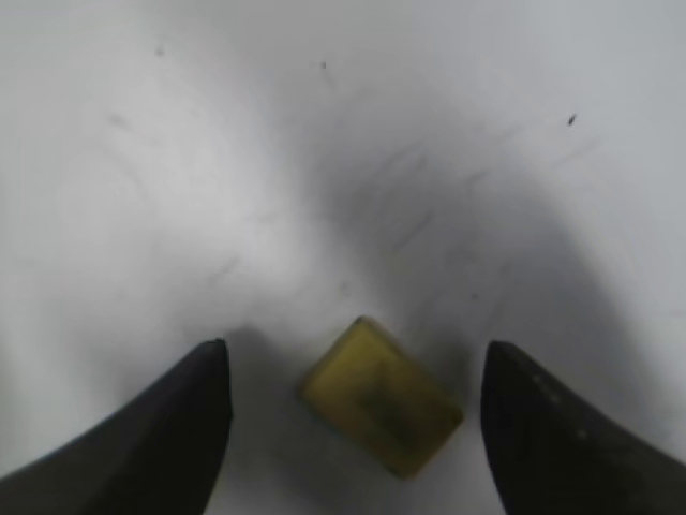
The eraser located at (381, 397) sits 4.7 in from the camera.
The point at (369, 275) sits 5.0 in from the camera.
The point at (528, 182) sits 4.9 in from the camera.
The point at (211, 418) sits 4.2 in from the camera.
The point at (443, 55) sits 4.8 in from the camera.
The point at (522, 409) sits 3.8 in from the camera.
